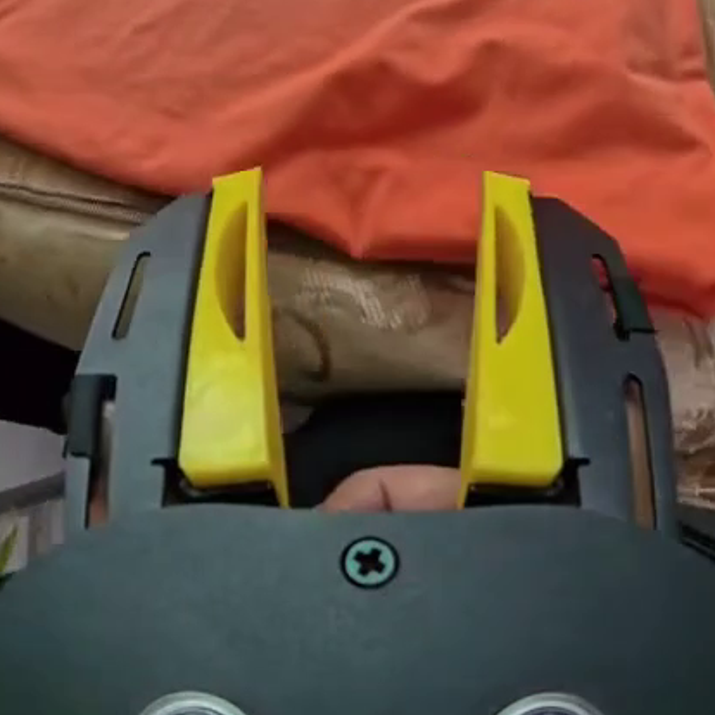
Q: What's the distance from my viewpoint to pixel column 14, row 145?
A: 269 millimetres
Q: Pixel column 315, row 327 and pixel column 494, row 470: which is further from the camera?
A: pixel column 315, row 327
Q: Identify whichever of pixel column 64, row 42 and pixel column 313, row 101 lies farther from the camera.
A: pixel column 64, row 42
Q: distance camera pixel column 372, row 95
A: 219 millimetres
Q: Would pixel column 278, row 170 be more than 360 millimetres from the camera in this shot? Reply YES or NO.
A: NO
